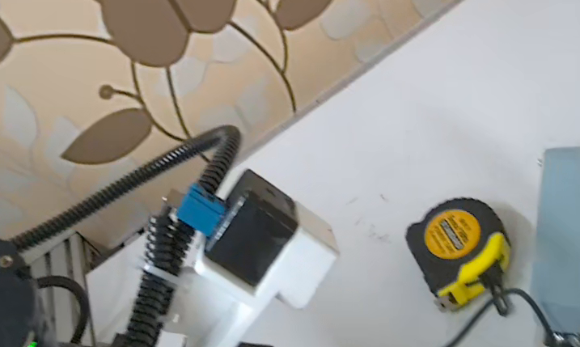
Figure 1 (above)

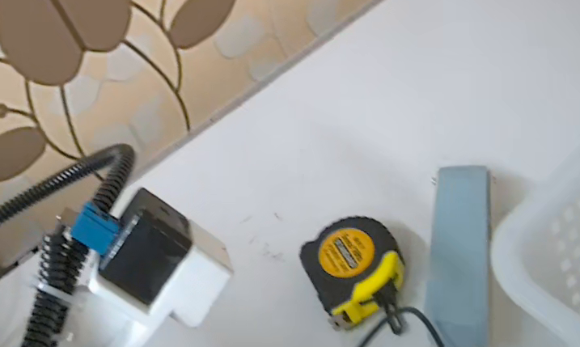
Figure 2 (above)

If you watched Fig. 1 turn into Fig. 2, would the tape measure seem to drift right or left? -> left
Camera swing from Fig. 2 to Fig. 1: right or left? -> left
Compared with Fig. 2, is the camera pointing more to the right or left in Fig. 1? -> left
